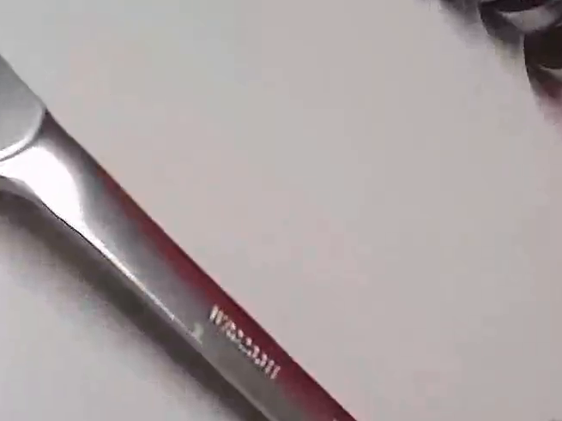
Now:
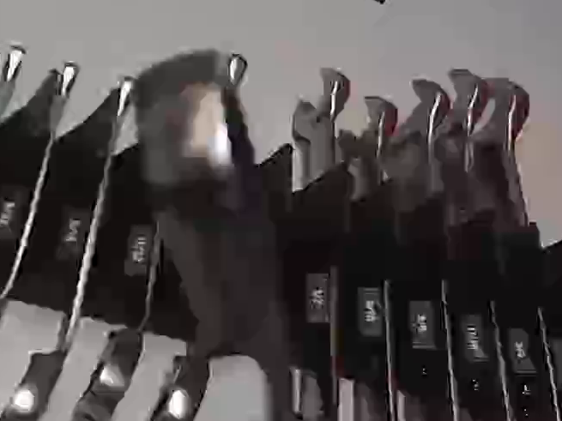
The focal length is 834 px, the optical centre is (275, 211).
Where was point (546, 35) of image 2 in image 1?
out of view
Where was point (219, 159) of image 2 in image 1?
moved
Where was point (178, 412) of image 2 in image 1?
out of view
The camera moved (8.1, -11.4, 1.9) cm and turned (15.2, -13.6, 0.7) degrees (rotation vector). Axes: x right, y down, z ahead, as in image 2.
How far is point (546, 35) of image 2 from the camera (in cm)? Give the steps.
Same point in image 1: out of view, so can't triangulate
Depth ~ 46.2 cm
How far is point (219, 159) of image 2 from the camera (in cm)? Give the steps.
Same point in image 1: it moved, so can't triangulate
Depth ~ 8.5 cm
